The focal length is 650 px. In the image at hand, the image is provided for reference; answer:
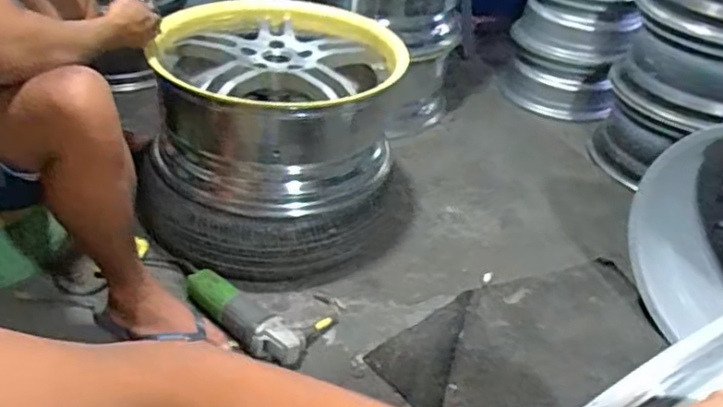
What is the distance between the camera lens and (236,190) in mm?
1150

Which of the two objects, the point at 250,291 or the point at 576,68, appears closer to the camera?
the point at 250,291

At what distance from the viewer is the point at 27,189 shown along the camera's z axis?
889 mm

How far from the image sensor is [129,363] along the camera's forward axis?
33.2cm

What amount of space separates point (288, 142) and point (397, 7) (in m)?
0.628

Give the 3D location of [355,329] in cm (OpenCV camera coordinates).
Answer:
(-1.1, 21.9, 113.7)

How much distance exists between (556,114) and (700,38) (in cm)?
51.1

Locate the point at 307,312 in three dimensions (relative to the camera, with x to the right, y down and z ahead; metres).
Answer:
(-0.098, 0.197, 1.178)

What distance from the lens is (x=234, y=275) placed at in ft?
4.035

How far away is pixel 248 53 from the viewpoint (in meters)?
1.254

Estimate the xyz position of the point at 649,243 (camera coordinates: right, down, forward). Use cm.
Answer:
(50.3, 6.8, 118.2)

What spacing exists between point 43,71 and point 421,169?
39.69 inches

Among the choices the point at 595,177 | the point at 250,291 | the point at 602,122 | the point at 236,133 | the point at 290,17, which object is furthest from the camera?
the point at 602,122

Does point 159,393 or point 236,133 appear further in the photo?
point 236,133

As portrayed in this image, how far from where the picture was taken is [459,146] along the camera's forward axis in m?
1.771

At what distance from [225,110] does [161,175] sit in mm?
292

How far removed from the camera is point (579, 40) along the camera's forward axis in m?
1.792

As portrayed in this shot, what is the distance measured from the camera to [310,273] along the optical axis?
1.225 m

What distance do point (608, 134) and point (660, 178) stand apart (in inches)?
23.63

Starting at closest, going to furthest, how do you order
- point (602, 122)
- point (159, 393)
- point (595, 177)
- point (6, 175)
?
point (159, 393)
point (6, 175)
point (595, 177)
point (602, 122)

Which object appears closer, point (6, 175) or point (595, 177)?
point (6, 175)

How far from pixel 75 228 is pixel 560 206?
1098 millimetres

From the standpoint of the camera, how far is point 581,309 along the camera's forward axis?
121.8 cm
